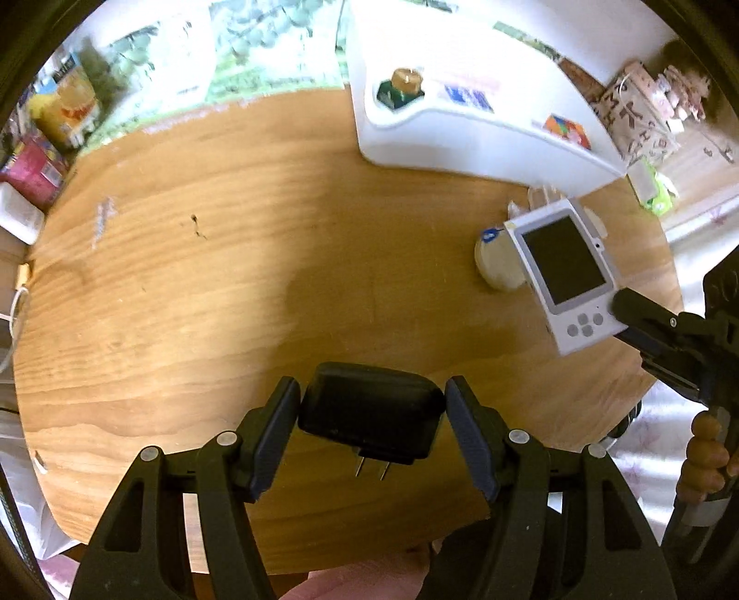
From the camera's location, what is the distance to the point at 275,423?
0.08m

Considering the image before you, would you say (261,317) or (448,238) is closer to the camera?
(261,317)

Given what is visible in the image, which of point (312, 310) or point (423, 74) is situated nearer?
point (312, 310)

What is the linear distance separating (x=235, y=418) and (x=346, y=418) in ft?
0.35

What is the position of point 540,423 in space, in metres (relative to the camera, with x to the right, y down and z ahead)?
(0.156, 0.105, 0.210)

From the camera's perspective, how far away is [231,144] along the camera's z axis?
0.657ft

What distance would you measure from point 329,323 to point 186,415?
0.12 metres

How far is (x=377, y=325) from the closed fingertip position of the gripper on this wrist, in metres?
0.07

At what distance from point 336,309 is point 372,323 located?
2.7cm

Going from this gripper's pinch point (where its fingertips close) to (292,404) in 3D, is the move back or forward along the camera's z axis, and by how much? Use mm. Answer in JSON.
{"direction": "back", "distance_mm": 29}

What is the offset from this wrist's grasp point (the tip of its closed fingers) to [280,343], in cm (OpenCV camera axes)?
(-6.0, -1.2, 5.1)

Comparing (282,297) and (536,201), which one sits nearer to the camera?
(282,297)

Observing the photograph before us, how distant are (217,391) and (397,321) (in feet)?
0.45

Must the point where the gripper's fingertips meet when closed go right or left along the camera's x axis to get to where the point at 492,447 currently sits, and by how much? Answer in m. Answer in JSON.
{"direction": "right", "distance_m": 0.035}

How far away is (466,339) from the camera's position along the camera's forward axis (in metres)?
0.21

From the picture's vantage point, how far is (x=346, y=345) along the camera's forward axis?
7.48 inches

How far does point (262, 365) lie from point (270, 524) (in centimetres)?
12.1

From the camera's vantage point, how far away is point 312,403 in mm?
103

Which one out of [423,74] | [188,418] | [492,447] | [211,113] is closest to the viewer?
[492,447]

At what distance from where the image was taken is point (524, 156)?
198 mm

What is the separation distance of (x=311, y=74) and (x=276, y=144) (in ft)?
0.41

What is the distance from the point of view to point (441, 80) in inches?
8.88

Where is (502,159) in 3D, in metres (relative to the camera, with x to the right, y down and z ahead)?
(0.117, -0.133, 0.206)

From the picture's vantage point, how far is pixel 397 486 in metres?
0.18

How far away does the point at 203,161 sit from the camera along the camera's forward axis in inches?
7.58

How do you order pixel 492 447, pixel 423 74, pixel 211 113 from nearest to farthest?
pixel 492 447 → pixel 211 113 → pixel 423 74

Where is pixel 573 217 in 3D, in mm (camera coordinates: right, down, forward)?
(124, -56, 134)
